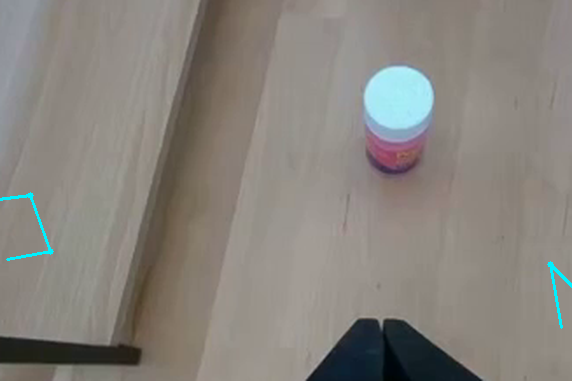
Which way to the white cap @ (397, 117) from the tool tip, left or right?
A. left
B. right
B.
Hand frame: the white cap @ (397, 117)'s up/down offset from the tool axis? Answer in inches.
up: 0.6 inches
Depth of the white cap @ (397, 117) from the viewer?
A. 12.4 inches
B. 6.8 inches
A.
